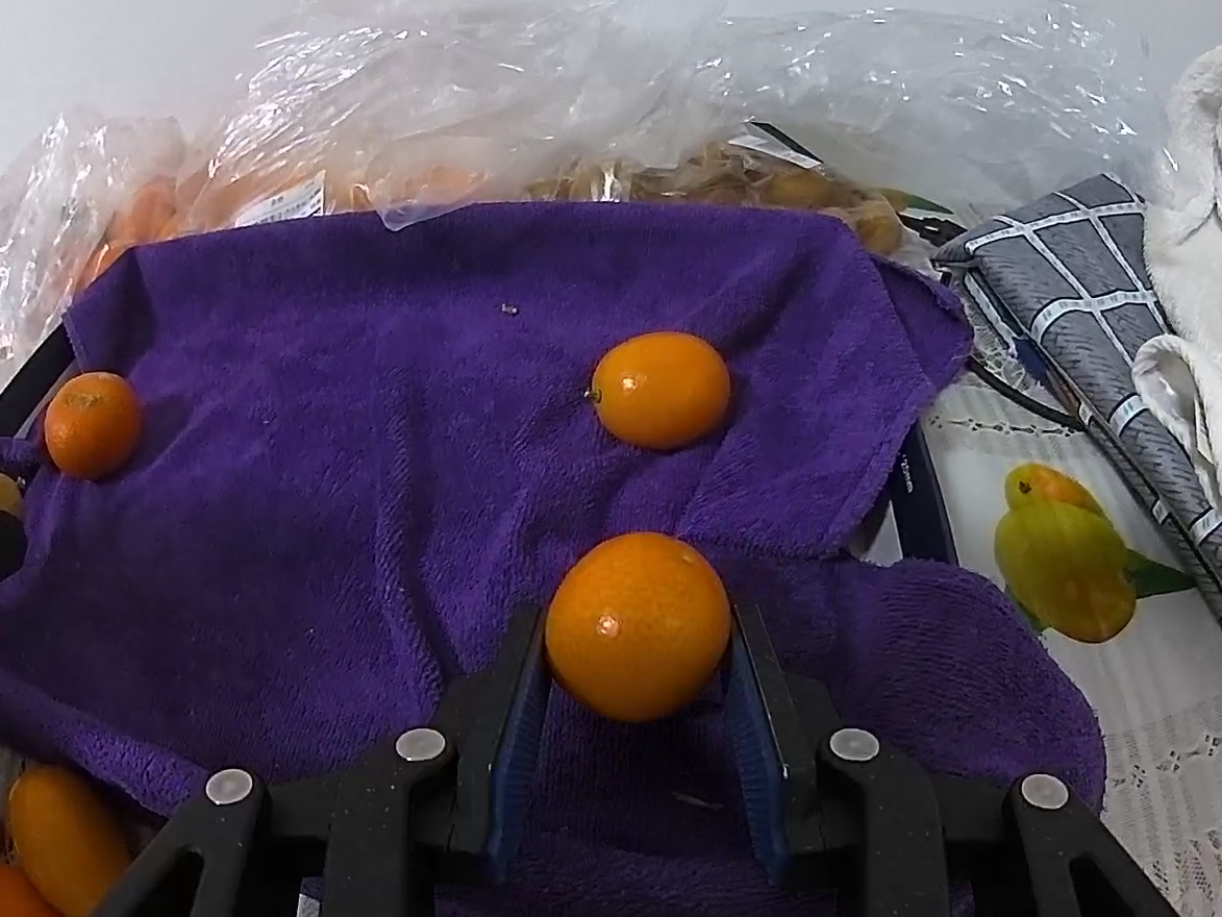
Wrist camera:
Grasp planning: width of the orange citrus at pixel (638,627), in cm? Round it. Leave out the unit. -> 3
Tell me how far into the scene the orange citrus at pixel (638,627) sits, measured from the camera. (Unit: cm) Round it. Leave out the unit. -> 10
